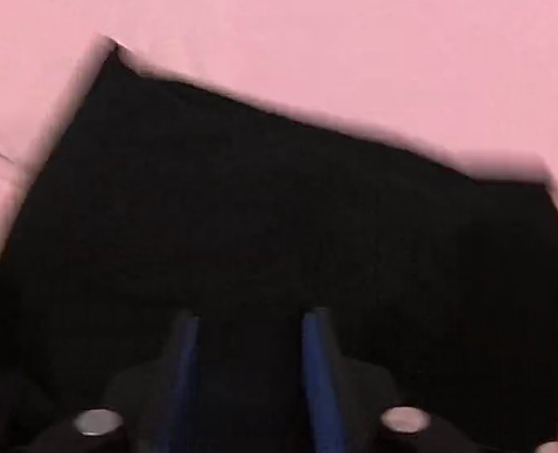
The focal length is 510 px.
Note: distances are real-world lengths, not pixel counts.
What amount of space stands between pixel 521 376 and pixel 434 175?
104 millimetres

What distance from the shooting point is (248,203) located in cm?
25.8

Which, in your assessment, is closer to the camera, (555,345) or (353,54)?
(555,345)

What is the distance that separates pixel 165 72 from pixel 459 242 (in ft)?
0.694

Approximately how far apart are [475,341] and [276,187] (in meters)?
0.122

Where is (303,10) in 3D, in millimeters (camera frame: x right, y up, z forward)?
(17, 140, 312)

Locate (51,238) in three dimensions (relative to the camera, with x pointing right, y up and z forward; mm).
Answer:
(-129, -8, 272)

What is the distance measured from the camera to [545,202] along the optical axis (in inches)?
8.67

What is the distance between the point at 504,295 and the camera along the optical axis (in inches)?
8.14

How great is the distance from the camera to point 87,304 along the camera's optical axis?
0.246 metres

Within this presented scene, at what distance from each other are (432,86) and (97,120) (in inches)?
8.07

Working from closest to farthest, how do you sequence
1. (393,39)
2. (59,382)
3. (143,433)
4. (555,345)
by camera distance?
(143,433) → (555,345) → (59,382) → (393,39)

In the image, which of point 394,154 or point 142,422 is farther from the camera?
point 394,154

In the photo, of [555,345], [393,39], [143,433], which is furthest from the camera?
[393,39]

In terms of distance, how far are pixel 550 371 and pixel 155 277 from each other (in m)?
0.190

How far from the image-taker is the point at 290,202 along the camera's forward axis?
253 mm

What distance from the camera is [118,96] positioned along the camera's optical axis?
1.015ft

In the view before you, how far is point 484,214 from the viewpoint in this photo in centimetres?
22.5

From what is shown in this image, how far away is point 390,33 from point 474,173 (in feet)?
0.354

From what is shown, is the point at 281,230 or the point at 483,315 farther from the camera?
the point at 281,230

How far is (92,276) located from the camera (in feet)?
0.835

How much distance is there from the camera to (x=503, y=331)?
200 millimetres

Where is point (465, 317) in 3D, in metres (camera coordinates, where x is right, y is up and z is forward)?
(0.080, -0.039, 0.206)
